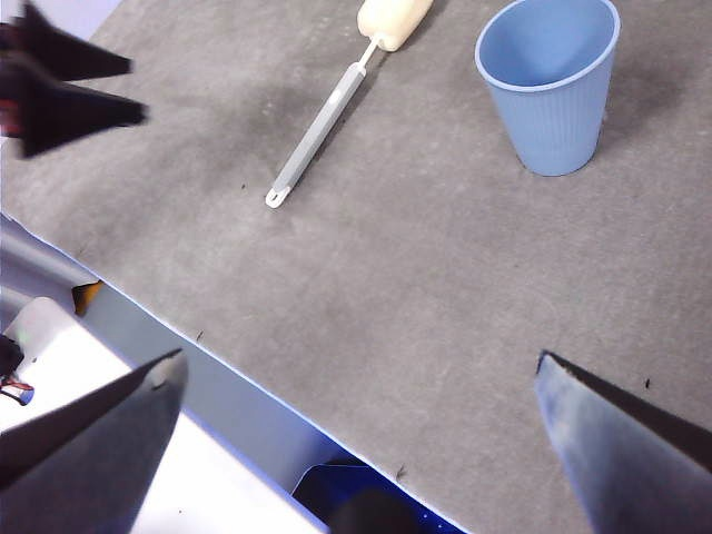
[request] Give the depth of the cup brush located at (334, 107) relative to the camera.
(1) 49.0 cm
(2) 73.0 cm
[reply] (1) 49.0 cm
[request] Can you tell me whether the spot at (168, 162) or the spot at (649, 52) is closer to the camera?
(1) the spot at (649, 52)
(2) the spot at (168, 162)
[reply] (1) the spot at (649, 52)
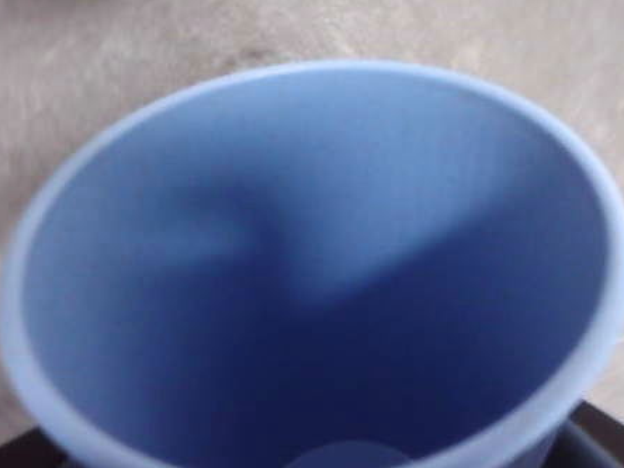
[request] Give the depth of the spot at (85, 87) relative to the camera.
(1) 33.7 cm
(2) 16.1 cm
[reply] (2) 16.1 cm
[request] Can you tell me whether the spot at (204, 145) or the spot at (322, 354) is closer to the camera?
(1) the spot at (322, 354)
(2) the spot at (204, 145)
[reply] (2) the spot at (204, 145)
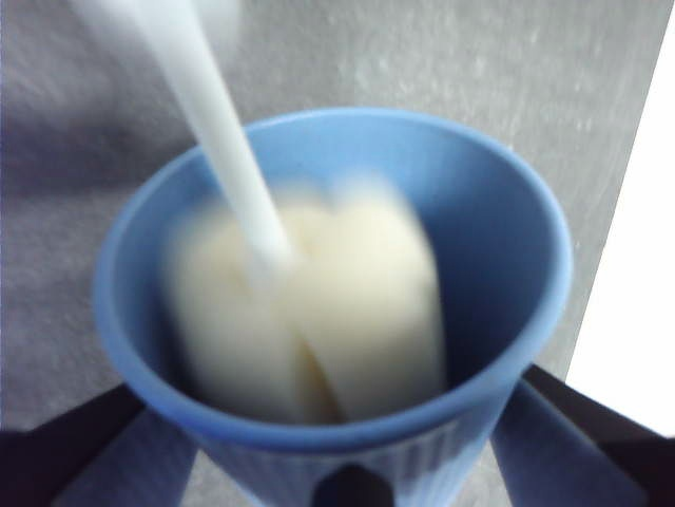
[request] Give the depth of the cup located at (533, 226) relative to the camera.
(1) 8.4 cm
(2) 17.1 cm
[reply] (1) 8.4 cm
[request] Can you tell me whether the spot at (635, 190) or the spot at (391, 154) is closer to the camera?
(1) the spot at (635, 190)
(2) the spot at (391, 154)
[reply] (2) the spot at (391, 154)
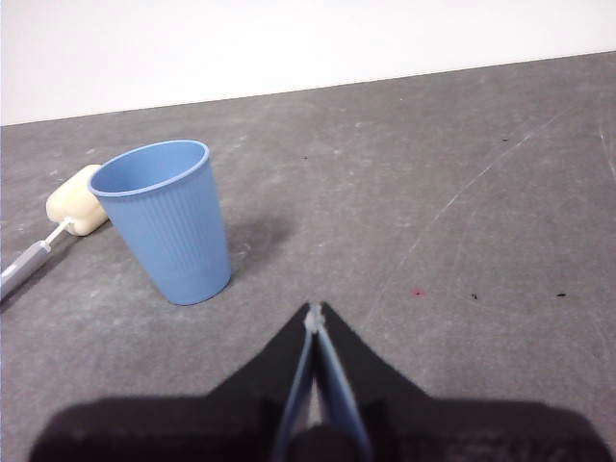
[request] Give the depth of the spot at (281, 56) relative to the camera.
(1) 71.7 cm
(2) 134.8 cm
[reply] (1) 71.7 cm
[request] Can you tell me whether the spot at (509, 183) or the cup located at (168, 226) is closer to the camera?
(1) the spot at (509, 183)
(2) the cup located at (168, 226)
[reply] (2) the cup located at (168, 226)
